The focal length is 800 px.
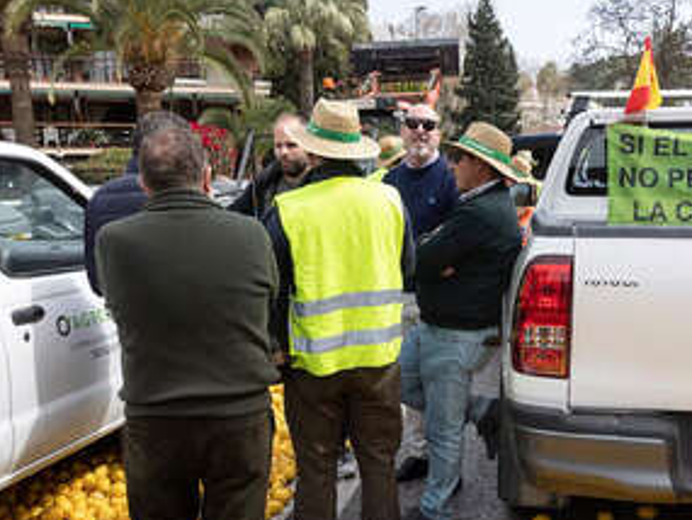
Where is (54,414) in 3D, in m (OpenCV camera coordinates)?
(-1.38, 0.76, 3.99)

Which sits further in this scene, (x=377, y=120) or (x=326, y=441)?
(x=377, y=120)

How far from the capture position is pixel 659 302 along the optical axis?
9.38ft

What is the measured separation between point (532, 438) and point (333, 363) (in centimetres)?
97

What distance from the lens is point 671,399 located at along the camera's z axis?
2.90m

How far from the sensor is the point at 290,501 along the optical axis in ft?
16.0

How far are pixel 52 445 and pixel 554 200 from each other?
10.8 ft

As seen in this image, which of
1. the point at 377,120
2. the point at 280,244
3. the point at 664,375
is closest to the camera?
the point at 664,375

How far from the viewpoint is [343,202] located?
11.6ft

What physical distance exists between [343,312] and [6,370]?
4.95 feet

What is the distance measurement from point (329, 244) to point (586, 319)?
1166 mm

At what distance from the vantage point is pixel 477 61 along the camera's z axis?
67.4 m

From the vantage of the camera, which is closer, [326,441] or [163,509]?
[163,509]

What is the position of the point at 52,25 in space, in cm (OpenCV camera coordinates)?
(-1433, -1137, 4350)

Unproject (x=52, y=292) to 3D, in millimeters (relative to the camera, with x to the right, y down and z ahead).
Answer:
(-1408, 181, 4098)

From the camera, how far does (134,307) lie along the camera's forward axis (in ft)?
9.82

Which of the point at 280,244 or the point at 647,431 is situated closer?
the point at 647,431

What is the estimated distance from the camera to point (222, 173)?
3378cm

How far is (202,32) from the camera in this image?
26.3m

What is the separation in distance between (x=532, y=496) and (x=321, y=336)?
1.19m

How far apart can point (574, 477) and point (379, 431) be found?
1.06 metres

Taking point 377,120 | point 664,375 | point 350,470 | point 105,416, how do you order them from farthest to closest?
point 377,120 > point 350,470 > point 105,416 > point 664,375

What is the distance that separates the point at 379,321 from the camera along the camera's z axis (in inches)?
142
